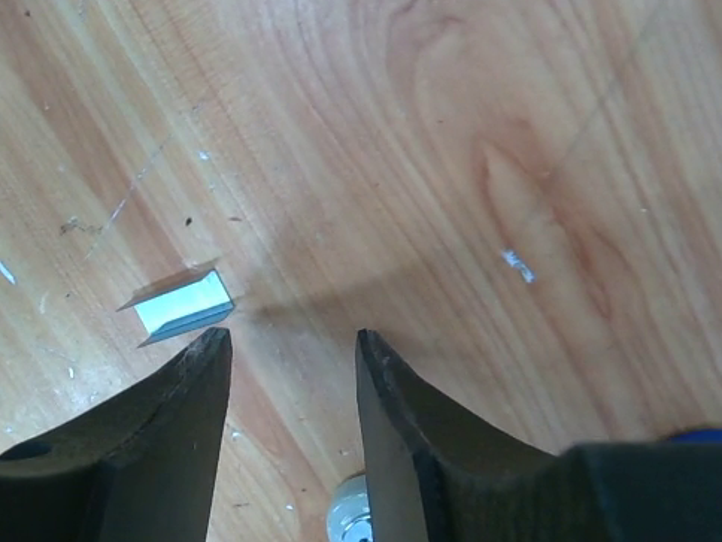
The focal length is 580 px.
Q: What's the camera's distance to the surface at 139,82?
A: 5.5 in
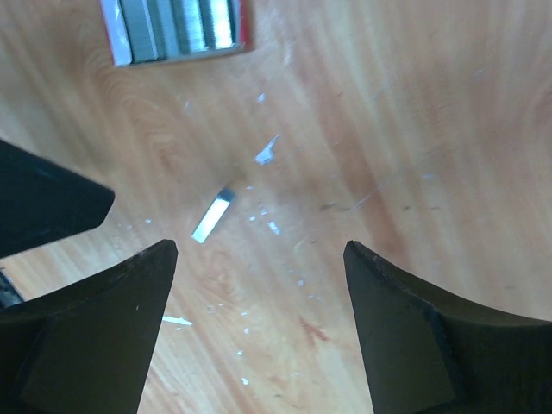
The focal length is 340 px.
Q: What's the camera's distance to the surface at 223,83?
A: 6.6 in
